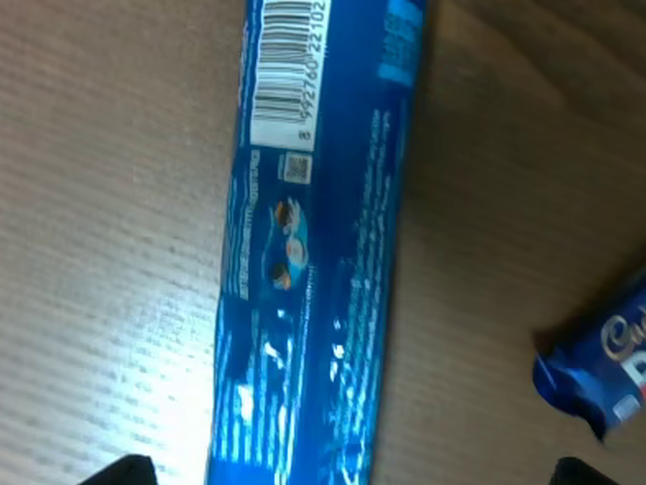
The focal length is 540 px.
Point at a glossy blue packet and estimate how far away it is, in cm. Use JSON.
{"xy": [331, 50], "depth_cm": 12.8}
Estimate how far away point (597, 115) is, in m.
0.160
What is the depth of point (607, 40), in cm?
15.6
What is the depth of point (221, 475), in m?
0.164
